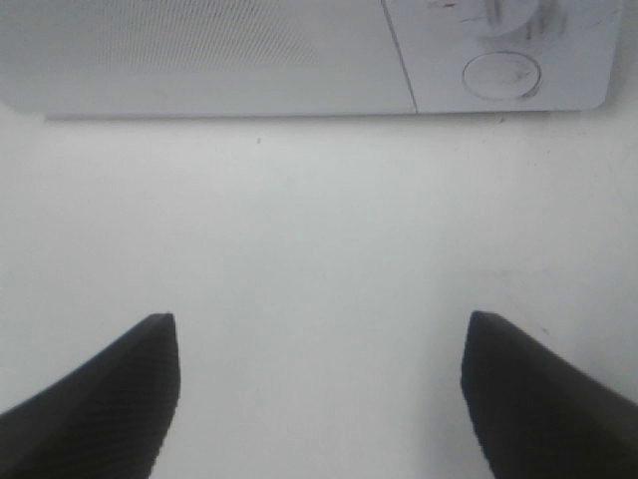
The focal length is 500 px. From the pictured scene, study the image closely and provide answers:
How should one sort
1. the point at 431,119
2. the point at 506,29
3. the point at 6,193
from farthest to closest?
the point at 6,193, the point at 431,119, the point at 506,29

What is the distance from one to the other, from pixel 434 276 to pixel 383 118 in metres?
0.11

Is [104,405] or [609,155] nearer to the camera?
[104,405]

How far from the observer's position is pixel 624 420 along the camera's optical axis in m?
0.07

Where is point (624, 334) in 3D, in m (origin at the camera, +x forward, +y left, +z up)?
(0.220, -0.134, -0.050)

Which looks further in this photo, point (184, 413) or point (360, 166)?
point (360, 166)

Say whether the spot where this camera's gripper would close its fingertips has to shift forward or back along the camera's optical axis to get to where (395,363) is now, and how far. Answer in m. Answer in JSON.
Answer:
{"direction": "forward", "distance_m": 0.128}

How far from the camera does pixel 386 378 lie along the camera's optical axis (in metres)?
0.25

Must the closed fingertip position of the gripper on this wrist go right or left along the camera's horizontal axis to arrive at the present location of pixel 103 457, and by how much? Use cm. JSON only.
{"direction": "left", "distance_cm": 3.5}

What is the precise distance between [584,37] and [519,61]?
2.8cm

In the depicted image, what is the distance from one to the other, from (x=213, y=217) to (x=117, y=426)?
0.25m

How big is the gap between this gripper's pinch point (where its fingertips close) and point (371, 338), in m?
0.14

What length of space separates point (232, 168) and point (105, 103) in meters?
0.11

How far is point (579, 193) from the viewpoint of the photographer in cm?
25.4

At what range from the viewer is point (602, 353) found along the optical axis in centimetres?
22.0

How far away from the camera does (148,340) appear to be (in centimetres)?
10.0

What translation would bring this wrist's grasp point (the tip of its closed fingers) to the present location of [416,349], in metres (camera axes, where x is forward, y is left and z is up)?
(0.127, -0.048, -0.033)

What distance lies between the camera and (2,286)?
37.1 cm

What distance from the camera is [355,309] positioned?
0.879 ft

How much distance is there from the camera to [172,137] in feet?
1.24

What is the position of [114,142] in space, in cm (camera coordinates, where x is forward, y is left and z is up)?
(40.1, 16.4, 6.2)

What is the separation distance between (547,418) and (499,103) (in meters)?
0.21

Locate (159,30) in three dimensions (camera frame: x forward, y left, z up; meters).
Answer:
(0.271, 0.086, 0.102)

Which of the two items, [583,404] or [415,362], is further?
[415,362]

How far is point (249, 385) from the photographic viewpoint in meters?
0.27

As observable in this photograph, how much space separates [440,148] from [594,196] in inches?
3.33

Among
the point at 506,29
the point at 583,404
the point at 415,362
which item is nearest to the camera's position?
the point at 583,404
